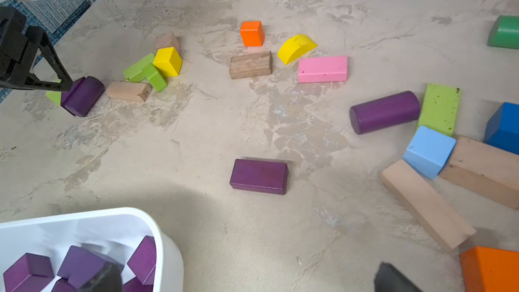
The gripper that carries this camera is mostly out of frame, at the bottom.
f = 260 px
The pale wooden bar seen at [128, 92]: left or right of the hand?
Left
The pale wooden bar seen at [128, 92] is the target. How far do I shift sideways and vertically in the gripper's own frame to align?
Left 19.1 cm; down 3.3 cm
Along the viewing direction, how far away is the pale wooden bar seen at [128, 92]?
Around 40.2 cm
